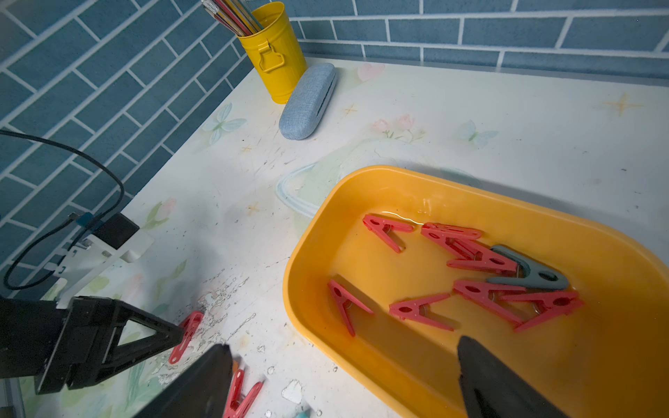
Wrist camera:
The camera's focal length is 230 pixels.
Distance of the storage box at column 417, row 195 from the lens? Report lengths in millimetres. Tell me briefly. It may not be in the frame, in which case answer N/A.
Estimated at 242 mm.
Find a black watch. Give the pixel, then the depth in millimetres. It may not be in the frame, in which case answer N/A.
N/A
